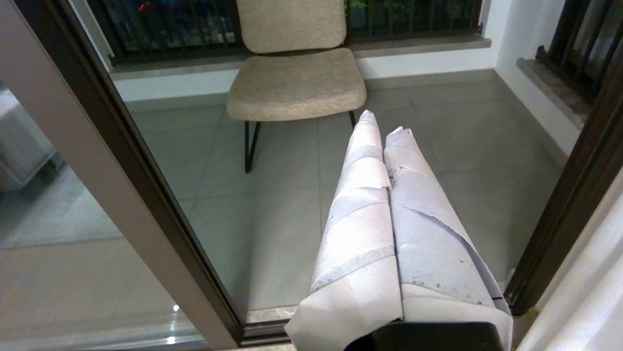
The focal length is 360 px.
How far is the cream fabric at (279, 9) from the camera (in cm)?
178.3
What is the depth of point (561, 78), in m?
1.690
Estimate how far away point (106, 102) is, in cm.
54.1
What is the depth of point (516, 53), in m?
2.012
